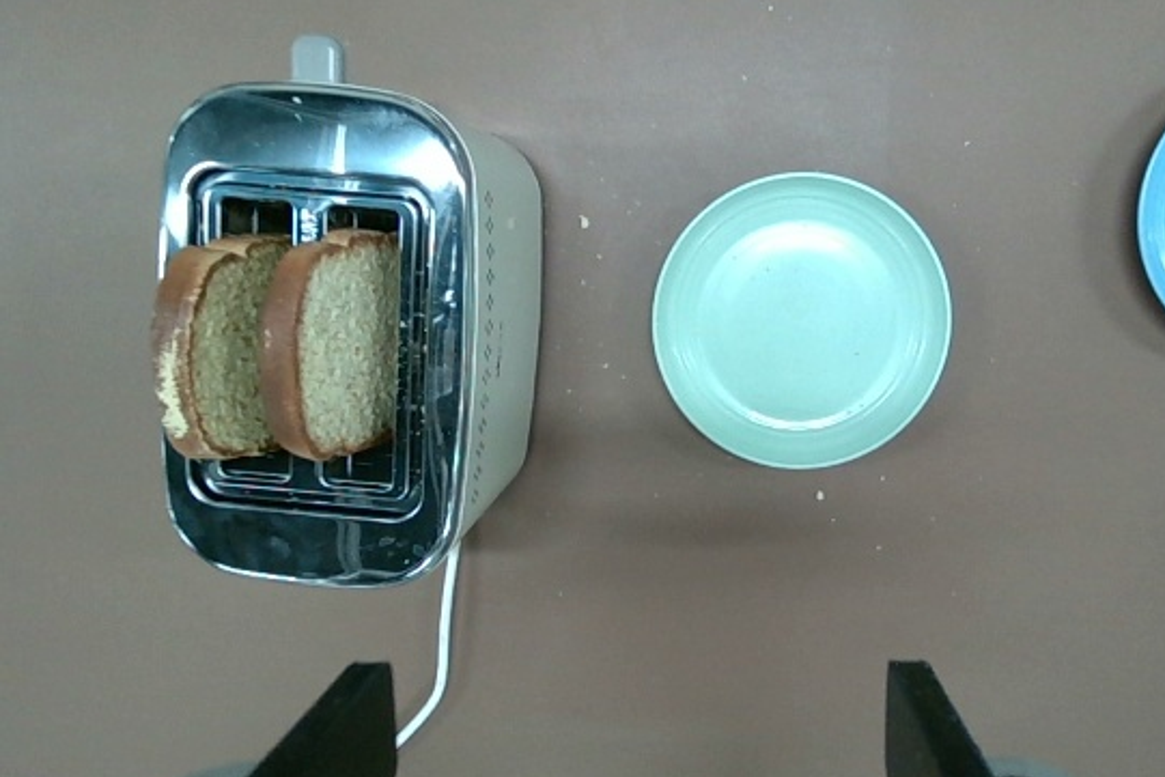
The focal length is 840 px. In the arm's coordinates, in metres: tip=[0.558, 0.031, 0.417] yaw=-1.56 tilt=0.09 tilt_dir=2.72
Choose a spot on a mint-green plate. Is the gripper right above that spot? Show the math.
Mint-green plate: at (802, 319)
Spot straight below the gripper: (703, 352)
Error right in the image ≈ 0.067 m
Error up in the image ≈ 0.021 m
Image right, in the arm's axes = (cos(yaw), sin(yaw)) = (cos(-1.56), sin(-1.56)) = (0.011, -1.000)
Image up, in the arm's axes = (-sin(yaw), cos(yaw)) = (1.000, 0.011)
Move = error right × image right + error up × image up = 0.067 × (0.011, -1.000) + 0.021 × (1.000, 0.011) = (0.022, -0.067) m
New position = tip + move = (0.558, 0.031) + (0.022, -0.067) = (0.580, -0.036) m
Distance to move = √(0.022² + (-0.067)²) = 0.071 m
Lined up (within 0.02 m)? 0.071 ≥ 0.02, so no
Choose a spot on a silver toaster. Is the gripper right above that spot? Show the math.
Silver toaster: at (494, 336)
Spot straight below the gripper: (703, 352)
Error right in the image ≈ -0.110 m
Error up in the image ≈ 0.029 m
Image right, in the arm's axes = (cos(yaw), sin(yaw)) = (cos(-1.56), sin(-1.56)) = (0.011, -1.000)
Image up, in the arm's axes = (-sin(yaw), cos(yaw)) = (1.000, 0.011)
Move = error right × image right + error up × image up = -0.110 × (0.011, -1.000) + 0.029 × (1.000, 0.011) = (0.028, 0.110) m
New position = tip + move = (0.558, 0.031) + (0.028, 0.110) = (0.586, 0.141) m
Distance to move = √(0.028² + 0.110²) = 0.114 m
Lined up (within 0.02 m)? 0.114 ≥ 0.02, so no
